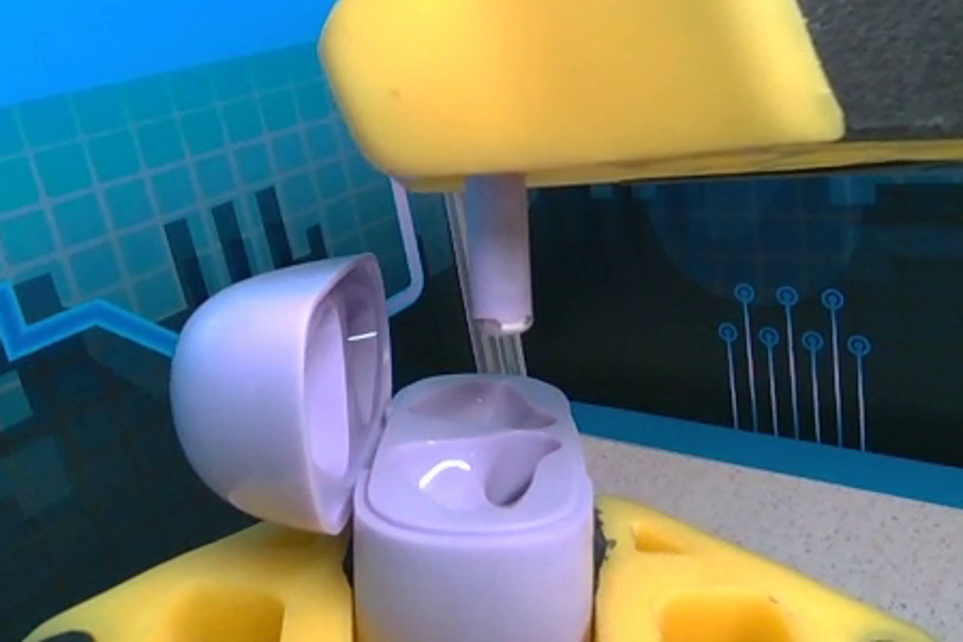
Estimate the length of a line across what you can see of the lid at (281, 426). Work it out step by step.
Actual size ≈ 2.4 cm
Edge pixels: (281, 270), (281, 523)
Apparent size = 523 - 270 = 253 px
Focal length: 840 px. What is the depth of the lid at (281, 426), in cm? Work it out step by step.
Depth = focal length × actual size / apparent size = 840 × 2.4 / 253 = 8.0 cm
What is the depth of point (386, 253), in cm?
78.9
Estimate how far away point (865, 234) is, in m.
0.64
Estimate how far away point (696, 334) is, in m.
0.76
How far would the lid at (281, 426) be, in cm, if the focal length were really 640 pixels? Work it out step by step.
Depth = focal length × actual size / apparent size = 640 × 2.4 / 253 = 6.1 cm
